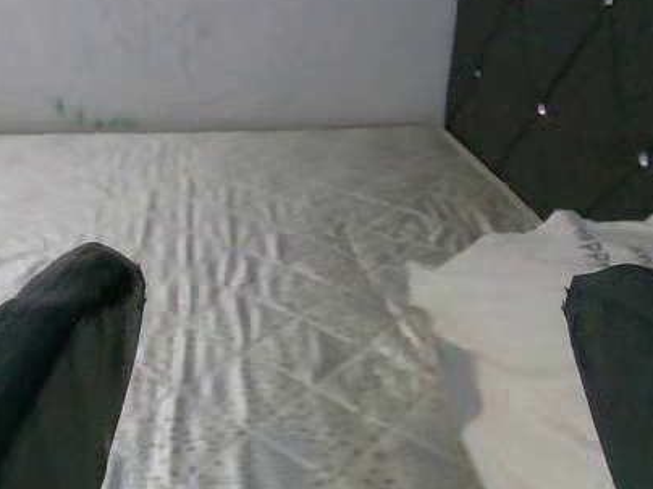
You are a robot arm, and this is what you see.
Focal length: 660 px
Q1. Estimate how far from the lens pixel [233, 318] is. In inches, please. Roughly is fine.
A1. 32 inches

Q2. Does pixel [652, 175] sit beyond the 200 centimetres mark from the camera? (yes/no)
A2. No

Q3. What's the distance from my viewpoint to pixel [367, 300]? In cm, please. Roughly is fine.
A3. 86 centimetres

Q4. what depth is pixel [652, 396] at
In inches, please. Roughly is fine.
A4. 3 inches

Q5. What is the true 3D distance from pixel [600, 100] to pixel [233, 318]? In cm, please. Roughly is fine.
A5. 58 centimetres

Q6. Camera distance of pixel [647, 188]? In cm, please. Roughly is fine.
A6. 83 centimetres

